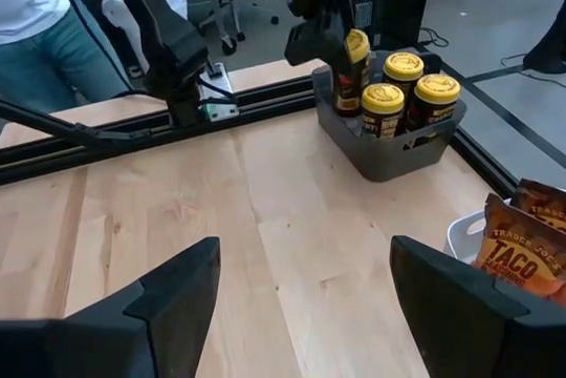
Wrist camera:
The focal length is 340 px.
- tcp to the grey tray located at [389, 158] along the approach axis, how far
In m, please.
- 0.313 m
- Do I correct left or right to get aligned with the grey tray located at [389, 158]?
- Right
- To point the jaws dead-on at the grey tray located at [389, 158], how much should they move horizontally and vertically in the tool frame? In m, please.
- 0.134 m right, then 0.055 m down
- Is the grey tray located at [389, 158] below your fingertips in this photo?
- No
